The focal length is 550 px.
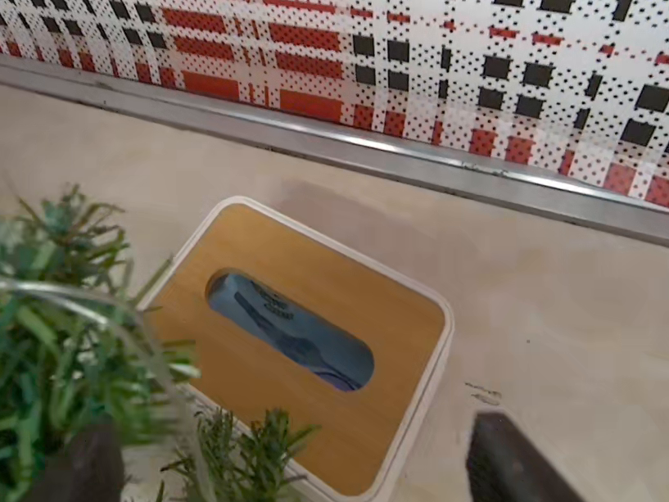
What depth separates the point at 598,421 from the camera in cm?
37.2

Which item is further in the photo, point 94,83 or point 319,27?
point 94,83

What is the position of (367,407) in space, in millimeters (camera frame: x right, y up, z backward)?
(16, -77, -323)

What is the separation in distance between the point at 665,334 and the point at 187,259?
1.051 feet

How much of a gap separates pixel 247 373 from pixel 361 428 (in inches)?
2.80

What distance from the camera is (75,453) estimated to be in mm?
87

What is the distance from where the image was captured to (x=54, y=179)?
0.494 m

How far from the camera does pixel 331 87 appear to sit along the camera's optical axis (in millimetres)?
516

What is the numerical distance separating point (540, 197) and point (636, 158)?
0.078m

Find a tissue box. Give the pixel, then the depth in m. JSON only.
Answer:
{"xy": [294, 343], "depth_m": 0.343}

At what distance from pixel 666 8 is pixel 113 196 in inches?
17.37

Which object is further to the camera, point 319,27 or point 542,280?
point 319,27

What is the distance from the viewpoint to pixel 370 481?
0.305 meters

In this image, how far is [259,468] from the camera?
21.8cm

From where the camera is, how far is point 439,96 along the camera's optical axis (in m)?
0.482

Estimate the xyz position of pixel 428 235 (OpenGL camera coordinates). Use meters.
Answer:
(0.072, 0.015, -0.442)

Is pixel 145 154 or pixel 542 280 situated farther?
pixel 145 154

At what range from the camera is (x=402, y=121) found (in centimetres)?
51.1
